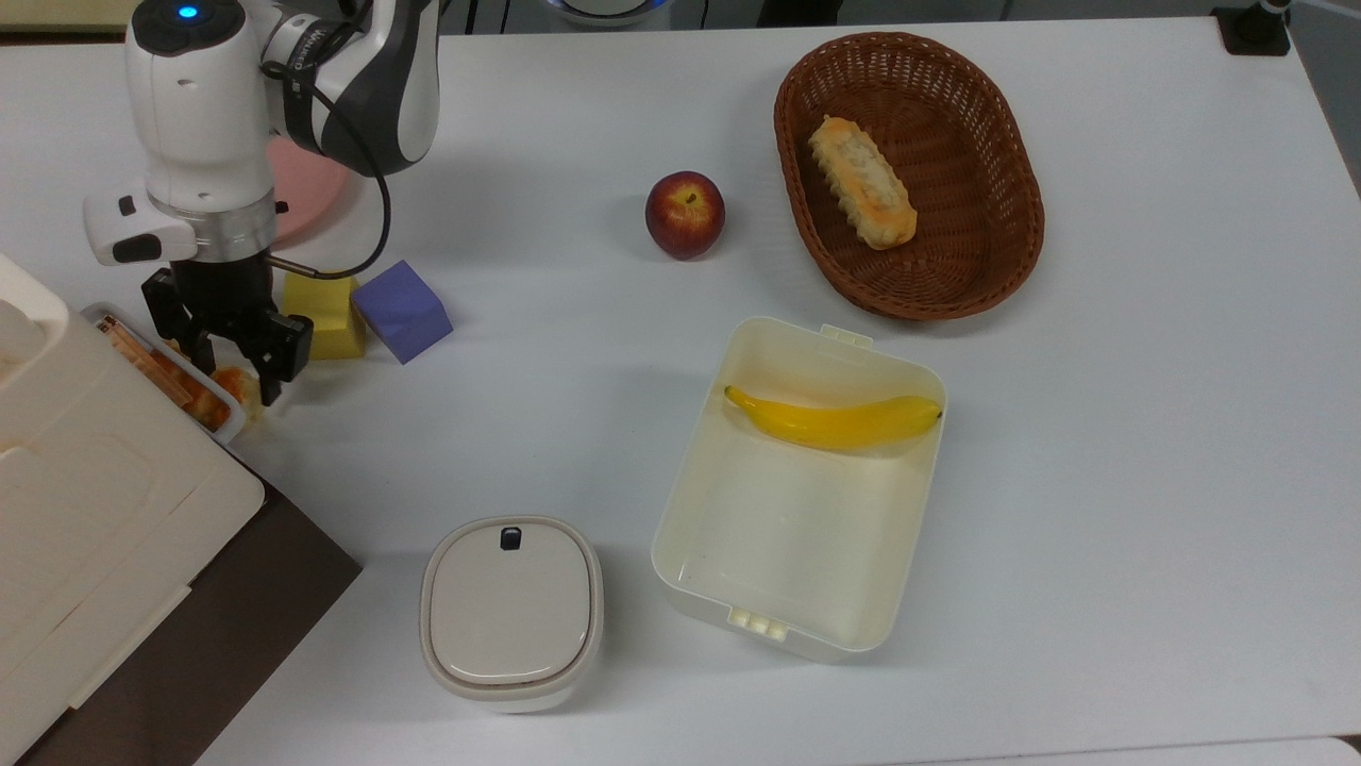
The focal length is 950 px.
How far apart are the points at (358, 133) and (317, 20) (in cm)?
9.6
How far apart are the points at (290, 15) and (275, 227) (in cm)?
15.7
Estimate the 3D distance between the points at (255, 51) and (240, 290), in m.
0.193
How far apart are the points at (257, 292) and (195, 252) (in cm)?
6.7
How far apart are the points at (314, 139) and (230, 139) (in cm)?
7.2
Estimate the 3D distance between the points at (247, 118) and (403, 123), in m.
0.105
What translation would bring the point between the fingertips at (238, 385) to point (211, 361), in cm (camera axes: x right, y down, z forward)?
-2.5, -2.2, 0.1
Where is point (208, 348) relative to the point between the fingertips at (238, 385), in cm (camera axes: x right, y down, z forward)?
-2.1, -3.3, -1.2
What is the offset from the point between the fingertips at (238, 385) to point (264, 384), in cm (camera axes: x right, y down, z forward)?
3.6, -0.1, -2.9
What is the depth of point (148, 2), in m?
0.614
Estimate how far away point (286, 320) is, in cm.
78.8
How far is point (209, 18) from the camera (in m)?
0.613
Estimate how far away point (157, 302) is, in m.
0.794
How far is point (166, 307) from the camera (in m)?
0.803
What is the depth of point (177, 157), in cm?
64.2
